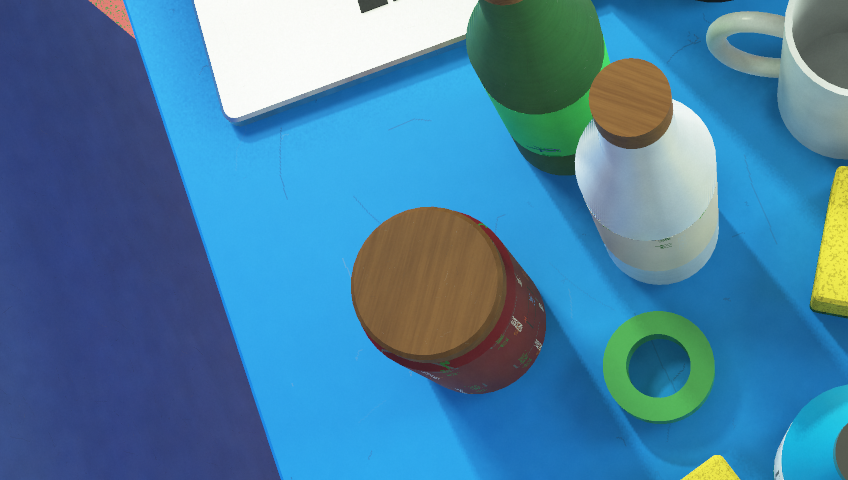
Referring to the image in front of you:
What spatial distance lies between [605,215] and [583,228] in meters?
0.14

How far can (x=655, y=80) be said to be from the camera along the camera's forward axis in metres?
0.51

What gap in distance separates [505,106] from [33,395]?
38.3 cm

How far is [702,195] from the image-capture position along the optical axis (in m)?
0.59

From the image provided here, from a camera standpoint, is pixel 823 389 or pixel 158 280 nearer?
pixel 823 389

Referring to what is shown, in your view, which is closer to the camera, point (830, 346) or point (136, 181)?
point (830, 346)

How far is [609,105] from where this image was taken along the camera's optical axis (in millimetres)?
513

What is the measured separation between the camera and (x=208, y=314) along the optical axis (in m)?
1.27

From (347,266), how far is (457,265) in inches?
6.37

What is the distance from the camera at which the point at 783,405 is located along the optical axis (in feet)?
2.30

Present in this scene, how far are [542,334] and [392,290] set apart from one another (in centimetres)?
12.9

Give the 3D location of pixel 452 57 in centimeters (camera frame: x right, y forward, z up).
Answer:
(1.6, 77.6, 10.1)

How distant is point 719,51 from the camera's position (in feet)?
2.27

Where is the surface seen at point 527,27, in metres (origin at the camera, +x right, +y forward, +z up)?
(0.042, 0.572, 0.087)

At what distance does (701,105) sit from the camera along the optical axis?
742 mm

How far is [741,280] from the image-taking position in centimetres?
71.9

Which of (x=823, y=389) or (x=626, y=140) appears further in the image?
(x=823, y=389)
